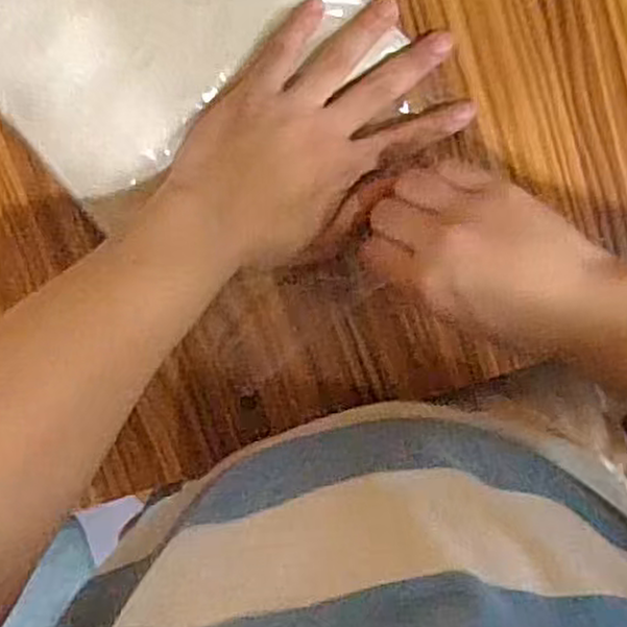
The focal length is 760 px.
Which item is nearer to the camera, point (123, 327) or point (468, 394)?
point (123, 327)

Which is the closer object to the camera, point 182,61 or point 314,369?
point 182,61

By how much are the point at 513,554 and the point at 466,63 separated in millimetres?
300

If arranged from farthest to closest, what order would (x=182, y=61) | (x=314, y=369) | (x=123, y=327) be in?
(x=314, y=369), (x=182, y=61), (x=123, y=327)

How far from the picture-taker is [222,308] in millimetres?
485

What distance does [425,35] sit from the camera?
1.511ft

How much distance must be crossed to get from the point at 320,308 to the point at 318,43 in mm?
161

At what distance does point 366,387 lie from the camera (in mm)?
494

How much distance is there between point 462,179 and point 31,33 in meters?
0.253

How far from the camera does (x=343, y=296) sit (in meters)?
0.489

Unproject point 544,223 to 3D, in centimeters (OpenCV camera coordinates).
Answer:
(12.0, -4.7, 39.2)

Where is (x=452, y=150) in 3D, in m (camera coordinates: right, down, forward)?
(0.088, -0.103, 0.478)

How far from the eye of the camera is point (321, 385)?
494 mm

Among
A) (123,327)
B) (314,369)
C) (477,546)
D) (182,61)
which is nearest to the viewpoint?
(477,546)

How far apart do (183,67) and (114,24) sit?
4.3 cm

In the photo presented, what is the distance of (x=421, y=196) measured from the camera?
0.401 m

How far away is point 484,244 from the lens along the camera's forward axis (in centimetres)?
38.5

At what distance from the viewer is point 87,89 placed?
17.45 inches

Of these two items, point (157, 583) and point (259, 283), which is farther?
point (259, 283)

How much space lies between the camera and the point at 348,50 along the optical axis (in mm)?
455

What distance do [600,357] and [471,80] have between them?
0.642 ft

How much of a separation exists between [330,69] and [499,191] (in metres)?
0.132

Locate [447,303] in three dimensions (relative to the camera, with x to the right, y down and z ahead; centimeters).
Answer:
(6.8, -0.5, 38.4)
